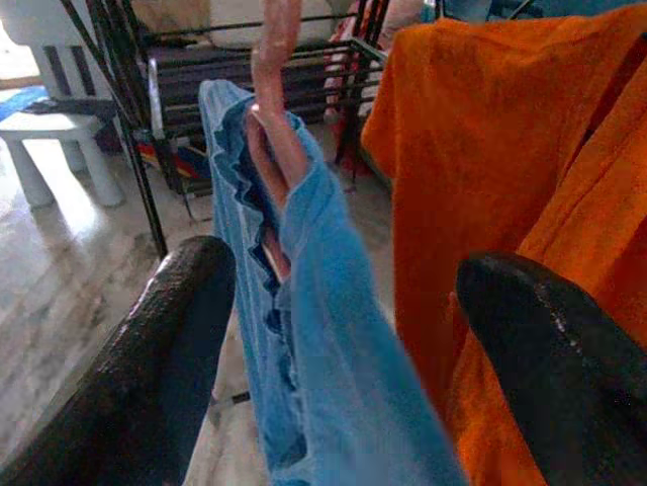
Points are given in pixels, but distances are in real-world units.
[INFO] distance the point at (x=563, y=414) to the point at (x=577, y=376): 0.8cm
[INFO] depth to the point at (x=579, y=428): 6.4cm
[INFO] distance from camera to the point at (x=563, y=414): 6.7cm
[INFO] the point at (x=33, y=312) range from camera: 100.2cm
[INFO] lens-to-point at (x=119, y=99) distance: 58.7cm
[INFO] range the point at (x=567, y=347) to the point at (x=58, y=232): 144.0cm
